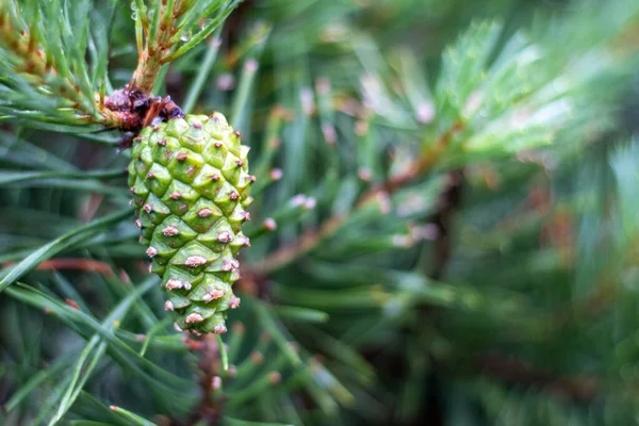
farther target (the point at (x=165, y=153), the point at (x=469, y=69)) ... the point at (x=469, y=69)
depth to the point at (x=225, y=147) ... 19 cm
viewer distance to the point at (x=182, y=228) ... 19 cm
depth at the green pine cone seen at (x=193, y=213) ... 19 cm
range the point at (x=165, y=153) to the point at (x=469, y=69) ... 9 cm
